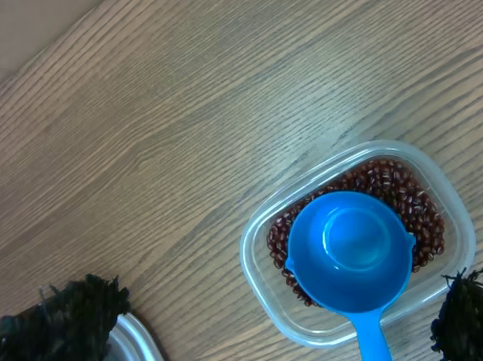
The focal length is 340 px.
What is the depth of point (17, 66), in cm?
37.6
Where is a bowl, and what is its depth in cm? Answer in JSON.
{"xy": [312, 325], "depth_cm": 25.9}
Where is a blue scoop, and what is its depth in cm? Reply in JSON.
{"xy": [350, 240], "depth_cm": 27.2}
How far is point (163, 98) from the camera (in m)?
0.346
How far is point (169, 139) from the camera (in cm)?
34.6
